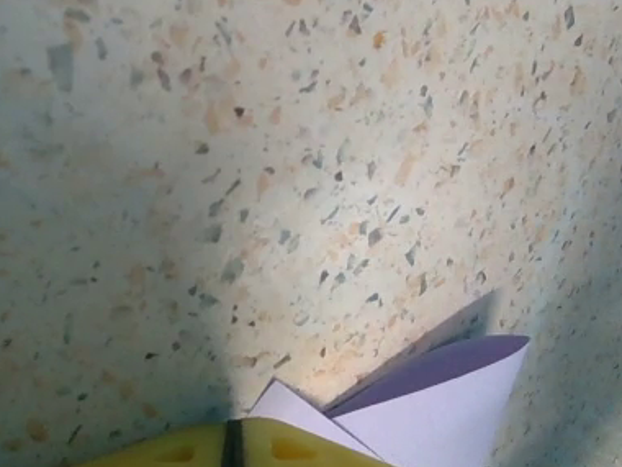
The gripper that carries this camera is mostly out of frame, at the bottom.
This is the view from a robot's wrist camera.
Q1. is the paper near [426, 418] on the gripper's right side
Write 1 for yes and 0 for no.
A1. 1

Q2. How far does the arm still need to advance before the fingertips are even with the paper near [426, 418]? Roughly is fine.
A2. About 0.03 metres, forward only.

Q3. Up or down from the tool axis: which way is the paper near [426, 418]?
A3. It's down in the gripper's frame.

